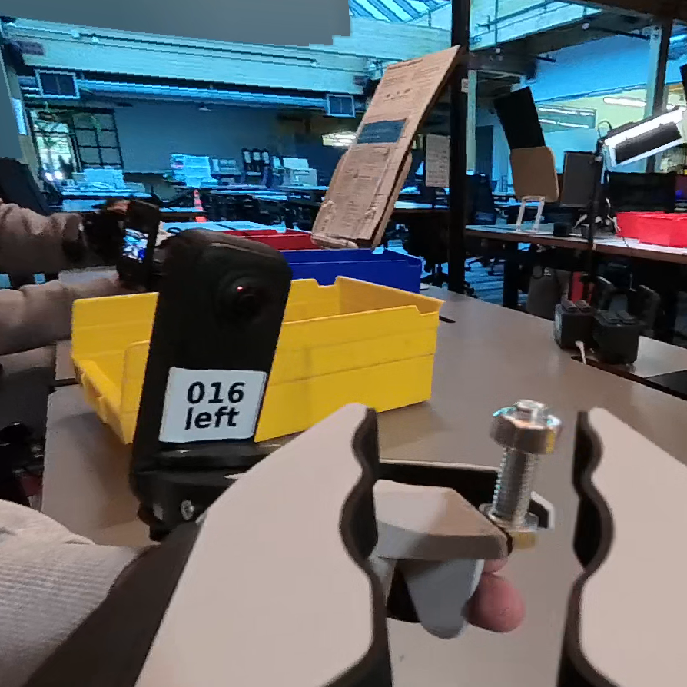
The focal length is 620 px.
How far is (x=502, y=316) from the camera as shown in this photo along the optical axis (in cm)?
111.3

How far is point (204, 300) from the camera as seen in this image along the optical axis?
24.8 centimetres

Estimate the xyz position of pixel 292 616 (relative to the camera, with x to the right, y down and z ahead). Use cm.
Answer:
(-0.6, 3.4, 7.6)

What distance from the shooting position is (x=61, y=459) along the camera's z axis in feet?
1.802

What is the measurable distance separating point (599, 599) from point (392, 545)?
84 millimetres

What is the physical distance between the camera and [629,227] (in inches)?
99.01

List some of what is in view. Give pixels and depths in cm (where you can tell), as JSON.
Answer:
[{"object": "bolt", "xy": [515, 481], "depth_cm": 14.8}, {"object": "blue bin", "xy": [356, 265]}, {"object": "nut", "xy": [526, 421], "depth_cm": 14.5}]

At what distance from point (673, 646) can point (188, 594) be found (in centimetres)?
6.2

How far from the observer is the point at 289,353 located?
0.541m

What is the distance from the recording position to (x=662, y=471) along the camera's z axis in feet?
0.314

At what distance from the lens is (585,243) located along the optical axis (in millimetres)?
2449

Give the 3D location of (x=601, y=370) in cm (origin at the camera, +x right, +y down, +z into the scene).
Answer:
(31.8, 3.2, 71.7)

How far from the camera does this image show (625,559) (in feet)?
0.254
